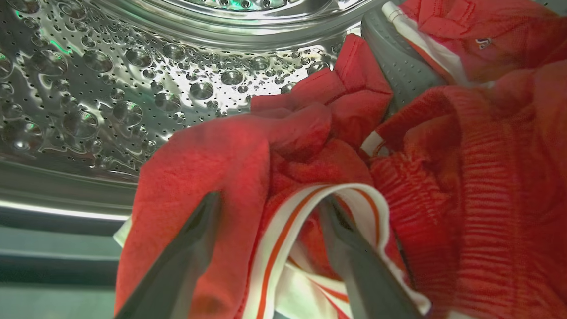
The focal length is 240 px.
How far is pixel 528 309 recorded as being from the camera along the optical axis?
0.07 metres

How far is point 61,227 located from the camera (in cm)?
11.1

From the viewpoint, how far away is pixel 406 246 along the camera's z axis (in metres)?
0.10

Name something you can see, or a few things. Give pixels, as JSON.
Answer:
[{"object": "clothes", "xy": [477, 183]}]

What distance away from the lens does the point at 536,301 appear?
0.07 meters

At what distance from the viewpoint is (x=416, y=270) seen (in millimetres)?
96

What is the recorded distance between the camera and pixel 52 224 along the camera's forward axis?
10.9 cm
